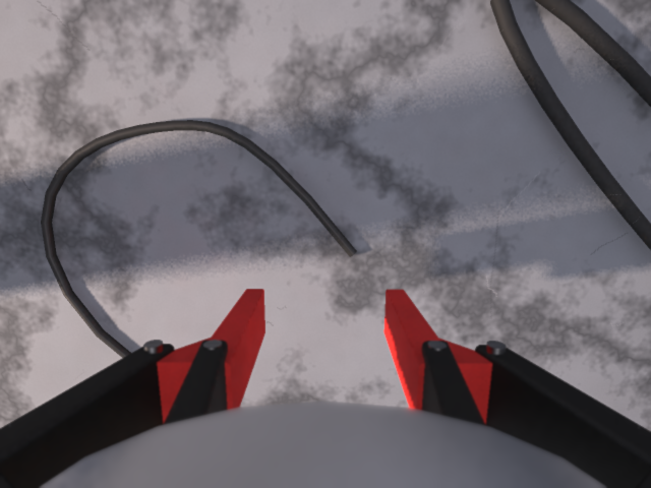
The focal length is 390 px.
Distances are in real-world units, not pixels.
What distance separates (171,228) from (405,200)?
111mm

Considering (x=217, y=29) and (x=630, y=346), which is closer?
(x=217, y=29)

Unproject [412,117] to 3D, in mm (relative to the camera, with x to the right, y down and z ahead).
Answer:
(38, -56, 171)

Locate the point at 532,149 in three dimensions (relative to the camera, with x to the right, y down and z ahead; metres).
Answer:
(0.093, -0.042, 0.173)

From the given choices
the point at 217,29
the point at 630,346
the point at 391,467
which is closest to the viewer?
the point at 391,467

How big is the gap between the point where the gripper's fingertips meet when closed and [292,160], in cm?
7.1

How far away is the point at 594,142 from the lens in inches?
6.78

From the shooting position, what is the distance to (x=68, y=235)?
18.5 cm

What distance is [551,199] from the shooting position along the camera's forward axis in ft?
0.584

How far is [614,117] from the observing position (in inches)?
6.68

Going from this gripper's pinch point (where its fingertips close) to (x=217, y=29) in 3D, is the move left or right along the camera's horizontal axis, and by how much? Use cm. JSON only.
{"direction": "left", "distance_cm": 4.6}

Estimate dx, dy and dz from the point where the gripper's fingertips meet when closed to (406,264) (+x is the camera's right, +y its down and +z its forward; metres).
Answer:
(0.039, -0.016, 0.035)

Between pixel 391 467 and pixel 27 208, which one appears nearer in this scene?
pixel 391 467

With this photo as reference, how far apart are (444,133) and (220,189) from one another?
0.343 feet

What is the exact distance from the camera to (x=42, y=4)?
16.3cm

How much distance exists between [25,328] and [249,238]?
0.126 metres

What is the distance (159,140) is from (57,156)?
0.048 meters

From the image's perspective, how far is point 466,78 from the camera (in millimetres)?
167

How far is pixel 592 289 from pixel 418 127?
116 millimetres

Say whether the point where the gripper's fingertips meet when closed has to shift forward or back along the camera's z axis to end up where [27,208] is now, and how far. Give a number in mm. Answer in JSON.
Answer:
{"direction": "forward", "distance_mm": 32}

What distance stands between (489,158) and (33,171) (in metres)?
0.209

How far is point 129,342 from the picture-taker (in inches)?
7.77

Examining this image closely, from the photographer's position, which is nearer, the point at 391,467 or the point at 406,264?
the point at 391,467

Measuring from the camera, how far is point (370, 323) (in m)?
0.193

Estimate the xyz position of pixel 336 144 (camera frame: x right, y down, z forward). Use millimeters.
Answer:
(5, -45, 174)

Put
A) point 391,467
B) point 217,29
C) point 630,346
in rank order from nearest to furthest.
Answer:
point 391,467, point 217,29, point 630,346

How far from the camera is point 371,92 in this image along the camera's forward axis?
16.9 cm
